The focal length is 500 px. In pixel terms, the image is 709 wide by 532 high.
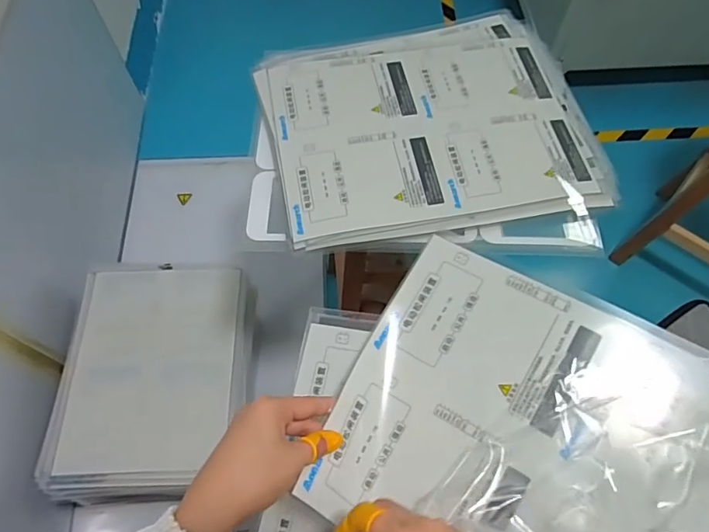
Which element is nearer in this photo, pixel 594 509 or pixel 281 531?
pixel 594 509

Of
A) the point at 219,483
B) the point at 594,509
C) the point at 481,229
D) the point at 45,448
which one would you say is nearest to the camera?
the point at 219,483

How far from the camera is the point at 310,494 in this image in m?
0.390

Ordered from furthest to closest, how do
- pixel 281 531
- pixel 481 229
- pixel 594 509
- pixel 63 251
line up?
pixel 63 251 → pixel 481 229 → pixel 281 531 → pixel 594 509

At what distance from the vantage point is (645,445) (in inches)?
15.24

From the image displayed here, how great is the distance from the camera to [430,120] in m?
0.638

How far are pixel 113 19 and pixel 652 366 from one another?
5.173ft

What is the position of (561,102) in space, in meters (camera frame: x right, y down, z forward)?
(0.276, -0.217, 0.658)

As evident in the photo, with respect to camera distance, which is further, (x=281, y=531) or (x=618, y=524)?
(x=281, y=531)

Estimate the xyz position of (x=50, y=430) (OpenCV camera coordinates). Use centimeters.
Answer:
(-53.3, 29.0, 89.0)

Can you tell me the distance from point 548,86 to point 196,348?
2.419ft

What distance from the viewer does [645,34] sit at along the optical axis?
1.448m

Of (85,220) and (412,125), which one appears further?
(85,220)

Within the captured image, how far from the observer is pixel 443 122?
25.00 inches

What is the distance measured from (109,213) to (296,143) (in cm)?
81.9

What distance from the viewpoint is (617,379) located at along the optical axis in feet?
1.340

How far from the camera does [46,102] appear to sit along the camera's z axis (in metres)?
1.005

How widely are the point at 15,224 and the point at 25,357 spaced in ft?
0.786

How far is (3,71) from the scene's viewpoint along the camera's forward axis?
2.943ft

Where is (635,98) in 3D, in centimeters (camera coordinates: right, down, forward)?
(101.2, -60.1, 177.0)

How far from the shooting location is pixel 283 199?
598mm

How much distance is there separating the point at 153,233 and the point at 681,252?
1.333 m

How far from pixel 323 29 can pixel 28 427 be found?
2.184 m
